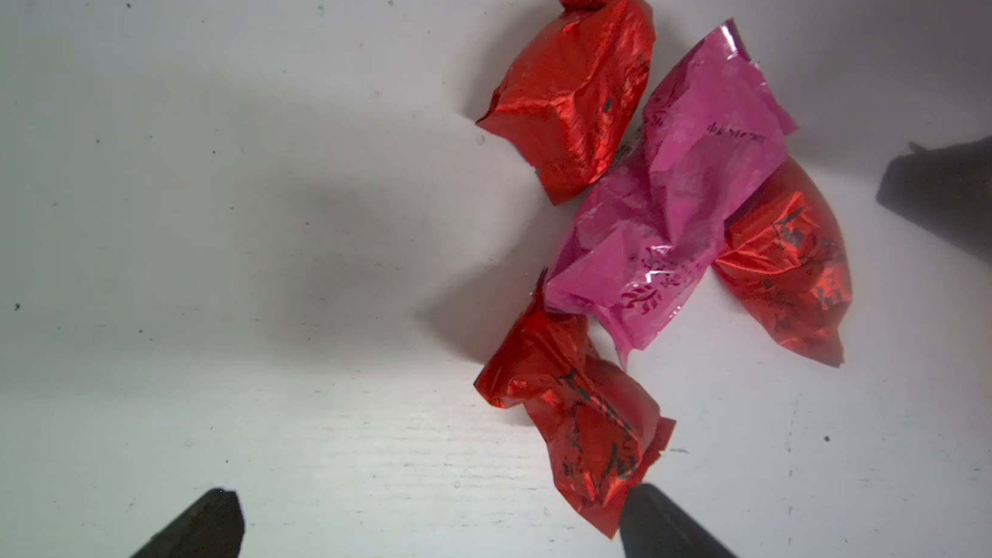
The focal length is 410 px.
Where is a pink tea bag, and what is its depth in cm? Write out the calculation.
Location: (636, 254)
Edges: (586, 313), (758, 70)
Apparent size = √((758 - 586)² + (313 - 70)²) = 298 px
Actual size ≈ 11.2 cm
Distance from the camera = focal length × actual size / apparent size = 410 × 11.2 / 298 = 15.4 cm
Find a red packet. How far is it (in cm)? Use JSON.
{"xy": [568, 96], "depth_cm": 14.8}
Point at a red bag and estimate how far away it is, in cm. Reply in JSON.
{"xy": [780, 264], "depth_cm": 17.6}
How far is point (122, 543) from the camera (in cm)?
15.5
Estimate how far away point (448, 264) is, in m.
0.173
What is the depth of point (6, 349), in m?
0.146
